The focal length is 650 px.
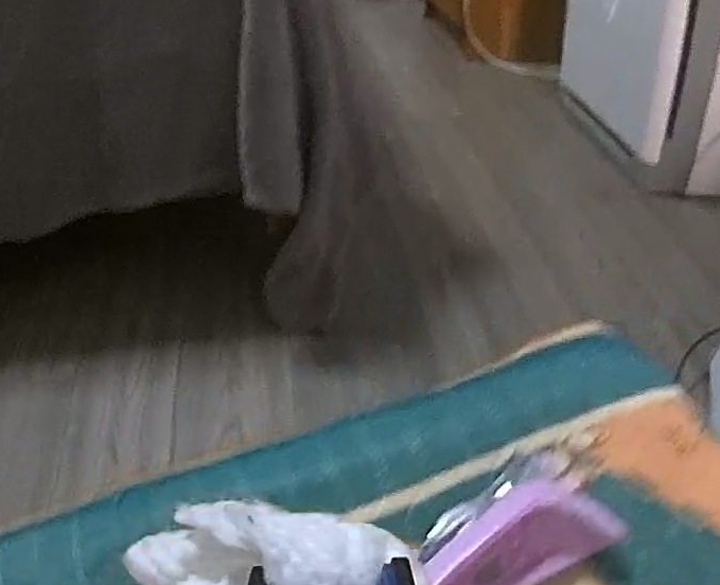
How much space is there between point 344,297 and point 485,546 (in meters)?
0.547

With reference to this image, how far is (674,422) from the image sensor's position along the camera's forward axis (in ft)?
0.962

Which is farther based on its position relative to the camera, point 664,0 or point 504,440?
point 664,0

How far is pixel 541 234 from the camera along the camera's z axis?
2.852ft

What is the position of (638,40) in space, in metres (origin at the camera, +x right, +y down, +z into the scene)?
(0.435, -0.417, 0.919)

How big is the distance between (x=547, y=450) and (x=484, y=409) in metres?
0.035

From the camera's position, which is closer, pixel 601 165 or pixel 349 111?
pixel 349 111

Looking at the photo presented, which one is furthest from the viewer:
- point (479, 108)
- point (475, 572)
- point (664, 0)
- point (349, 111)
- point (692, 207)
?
point (479, 108)

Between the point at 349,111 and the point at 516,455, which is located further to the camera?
the point at 349,111

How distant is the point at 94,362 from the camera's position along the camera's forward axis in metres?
0.672

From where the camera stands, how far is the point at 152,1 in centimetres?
53.7

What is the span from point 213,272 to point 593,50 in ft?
2.590

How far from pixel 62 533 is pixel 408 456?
15.3 centimetres

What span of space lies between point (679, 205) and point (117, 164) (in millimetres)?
827

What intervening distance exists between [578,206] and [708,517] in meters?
0.745

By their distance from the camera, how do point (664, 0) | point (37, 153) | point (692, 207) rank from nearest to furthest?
1. point (37, 153)
2. point (664, 0)
3. point (692, 207)

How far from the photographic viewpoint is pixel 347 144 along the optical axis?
2.451 feet

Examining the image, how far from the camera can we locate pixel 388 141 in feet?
3.601

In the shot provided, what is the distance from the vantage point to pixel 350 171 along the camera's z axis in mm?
763

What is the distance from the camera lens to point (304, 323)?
0.705m

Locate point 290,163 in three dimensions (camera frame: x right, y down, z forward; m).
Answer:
(-0.064, -0.123, 0.608)

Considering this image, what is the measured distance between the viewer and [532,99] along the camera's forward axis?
1293mm

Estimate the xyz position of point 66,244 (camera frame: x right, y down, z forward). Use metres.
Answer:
(-0.415, -0.083, 0.867)
